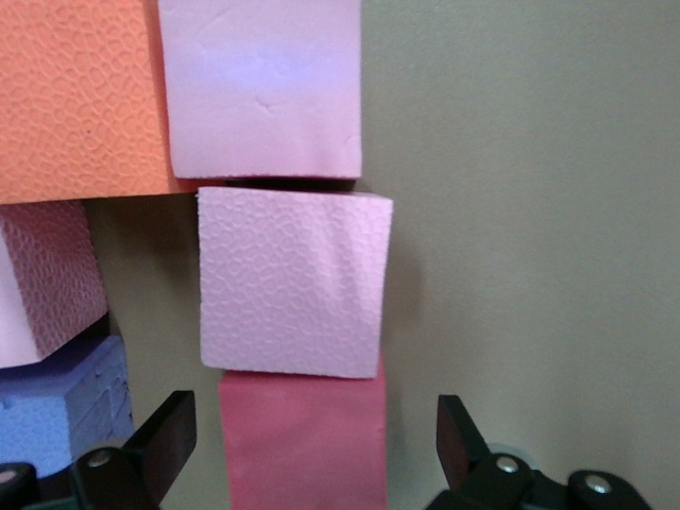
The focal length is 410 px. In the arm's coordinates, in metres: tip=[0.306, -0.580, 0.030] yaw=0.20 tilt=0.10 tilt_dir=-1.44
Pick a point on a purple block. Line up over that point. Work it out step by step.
Purple block: pixel (293, 262)
Spot straight below the gripper: (317, 415)
Error right in the picture ≈ -0.004 m
Error up in the picture ≈ 0.067 m
Picture right, in the arm's axes = (cos(yaw), sin(yaw)) = (cos(0.20), sin(0.20)) = (0.980, 0.199)
Picture up, in the arm's axes = (-sin(yaw), cos(yaw)) = (-0.199, 0.980)
Move = error right · picture right + error up · picture up = -0.004 · (0.980, 0.199) + 0.067 · (-0.199, 0.980) = (-0.017, 0.065) m
New position = tip + move = (0.306, -0.580) + (-0.017, 0.065) = (0.289, -0.515) m
Length of the move = √((-0.017)² + 0.065²) = 0.067 m
Lined up before the move (within 0.02 m)? 0.067 ≥ 0.02, so no
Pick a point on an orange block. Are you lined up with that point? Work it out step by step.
Orange block: pixel (83, 116)
Spot straight below the gripper: (317, 415)
Error right in the picture ≈ -0.066 m
Error up in the picture ≈ 0.112 m
Picture right, in the arm's axes = (cos(yaw), sin(yaw)) = (cos(0.20), sin(0.20)) = (0.980, 0.199)
Picture up, in the arm's axes = (-sin(yaw), cos(yaw)) = (-0.199, 0.980)
Move = error right · picture right + error up · picture up = -0.066 · (0.980, 0.199) + 0.112 · (-0.199, 0.980) = (-0.087, 0.097) m
New position = tip + move = (0.306, -0.580) + (-0.087, 0.097) = (0.219, -0.483) m
Length of the move = √((-0.087)² + 0.097²) = 0.130 m
Lined up (within 0.02 m)? 0.130 ≥ 0.02, so no
